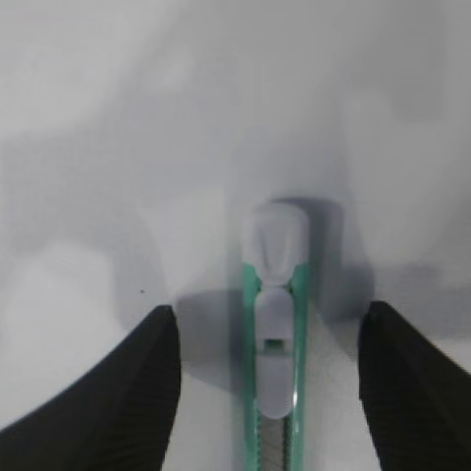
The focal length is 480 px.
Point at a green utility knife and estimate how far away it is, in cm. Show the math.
Pixel: (276, 275)
Edge pixels: (246, 337), (305, 336)
Span in the image = √((305 − 246)² + (337 − 336)²) = 59 px
Physical span ≈ 1.4 cm
Distance = focal length × physical span ÷ span in the image = 480 × 1.4 ÷ 59 = 11.4 cm
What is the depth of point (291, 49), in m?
0.11
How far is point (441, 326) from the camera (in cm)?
12.2
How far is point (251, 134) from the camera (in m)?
0.11
